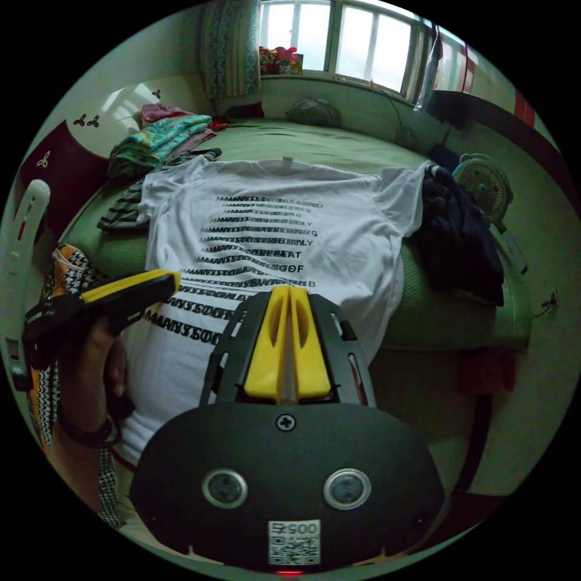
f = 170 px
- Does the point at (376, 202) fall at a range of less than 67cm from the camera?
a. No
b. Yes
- b
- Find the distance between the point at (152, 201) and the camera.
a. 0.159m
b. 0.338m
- b
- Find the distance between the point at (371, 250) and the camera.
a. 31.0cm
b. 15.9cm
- a
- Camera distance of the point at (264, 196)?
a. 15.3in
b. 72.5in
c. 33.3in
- a
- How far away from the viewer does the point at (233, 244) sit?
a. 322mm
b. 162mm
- a
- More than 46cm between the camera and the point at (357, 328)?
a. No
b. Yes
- a
